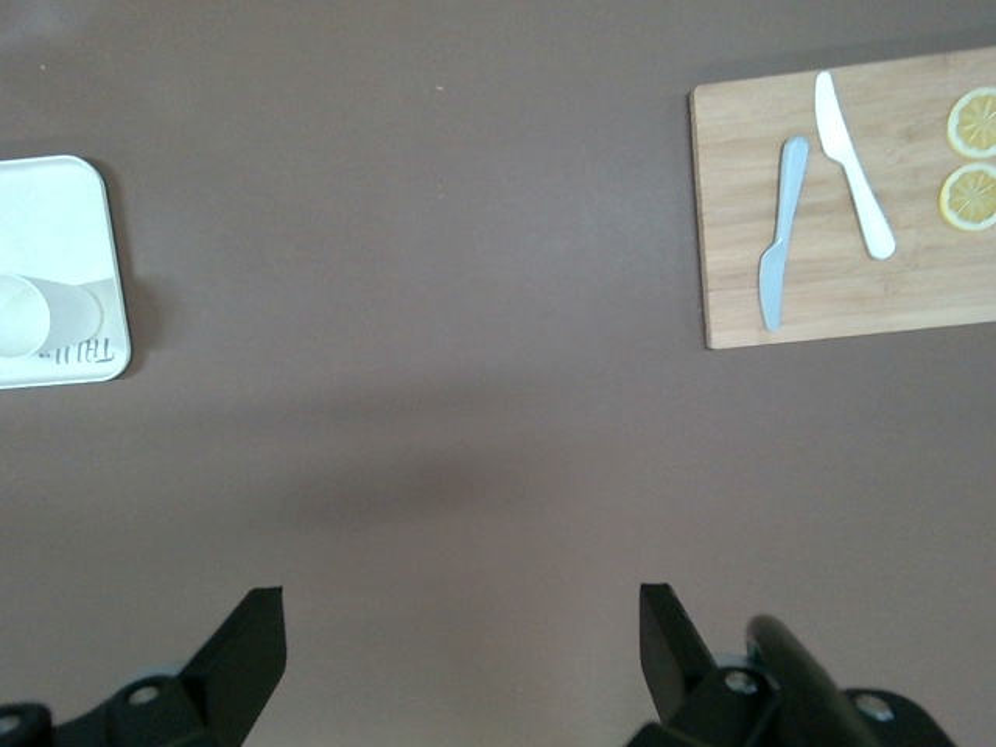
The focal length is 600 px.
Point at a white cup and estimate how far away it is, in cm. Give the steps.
Location: (47, 315)
Edge pixels: (51, 280), (51, 349)
Apparent size = 349 - 280 = 69 px
True size: about 6.2 cm
Depth = focal length * true size / apparent size = 600 * 6.2 / 69 = 53.9 cm
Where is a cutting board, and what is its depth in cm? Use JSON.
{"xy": [939, 279], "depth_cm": 55.2}
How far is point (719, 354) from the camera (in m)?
0.581
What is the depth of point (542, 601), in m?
0.619
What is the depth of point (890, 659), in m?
0.612
